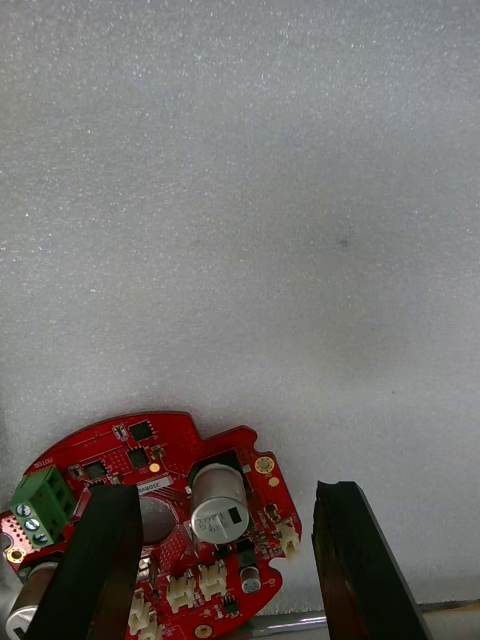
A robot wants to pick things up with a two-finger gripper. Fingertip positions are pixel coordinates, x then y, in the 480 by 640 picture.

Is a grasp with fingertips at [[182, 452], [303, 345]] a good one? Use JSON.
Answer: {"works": false, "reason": "misses"}

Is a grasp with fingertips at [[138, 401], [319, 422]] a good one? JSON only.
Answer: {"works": false, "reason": "misses"}

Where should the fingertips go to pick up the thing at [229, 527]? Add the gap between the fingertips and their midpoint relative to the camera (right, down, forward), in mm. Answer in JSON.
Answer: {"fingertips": [[155, 492], [279, 487]], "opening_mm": 38, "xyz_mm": [-4, 55, 119]}

